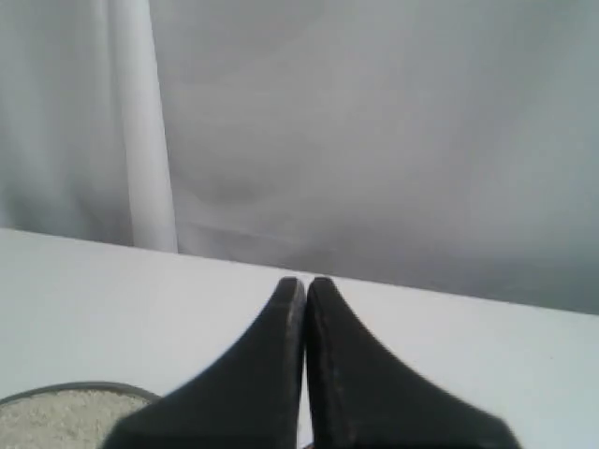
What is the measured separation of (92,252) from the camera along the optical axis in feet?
2.24

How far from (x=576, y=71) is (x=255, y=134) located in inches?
16.15

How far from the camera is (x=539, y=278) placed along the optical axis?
24.17 inches

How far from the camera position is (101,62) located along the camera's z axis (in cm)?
66.3

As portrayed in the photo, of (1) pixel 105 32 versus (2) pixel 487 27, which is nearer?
(2) pixel 487 27

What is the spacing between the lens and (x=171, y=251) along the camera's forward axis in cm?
77.8

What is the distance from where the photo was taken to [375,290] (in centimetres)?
56.8

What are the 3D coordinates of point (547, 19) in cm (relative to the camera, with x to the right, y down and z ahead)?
(27.3, -20.5, 51.0)

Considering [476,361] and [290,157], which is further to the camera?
[290,157]

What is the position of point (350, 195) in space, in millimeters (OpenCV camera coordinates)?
(76, -16, 674)

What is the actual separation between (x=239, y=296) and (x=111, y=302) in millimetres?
152

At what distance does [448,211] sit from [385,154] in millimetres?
116

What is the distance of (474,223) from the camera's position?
619 millimetres

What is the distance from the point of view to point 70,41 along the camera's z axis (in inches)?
26.37

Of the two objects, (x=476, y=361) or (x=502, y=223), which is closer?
(x=476, y=361)

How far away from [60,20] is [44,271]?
0.35 meters

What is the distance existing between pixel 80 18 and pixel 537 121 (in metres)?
0.61

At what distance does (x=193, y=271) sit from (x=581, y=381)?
45.2cm

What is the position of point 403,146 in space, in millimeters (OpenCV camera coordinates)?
(141, -80, 618)

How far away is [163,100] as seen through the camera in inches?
27.41

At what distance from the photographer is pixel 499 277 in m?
0.63

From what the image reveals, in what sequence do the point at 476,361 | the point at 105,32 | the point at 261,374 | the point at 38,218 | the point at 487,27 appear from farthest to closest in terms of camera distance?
the point at 38,218 → the point at 105,32 → the point at 487,27 → the point at 476,361 → the point at 261,374

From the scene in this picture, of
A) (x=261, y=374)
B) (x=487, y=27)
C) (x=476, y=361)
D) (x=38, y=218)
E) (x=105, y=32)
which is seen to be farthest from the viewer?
(x=38, y=218)
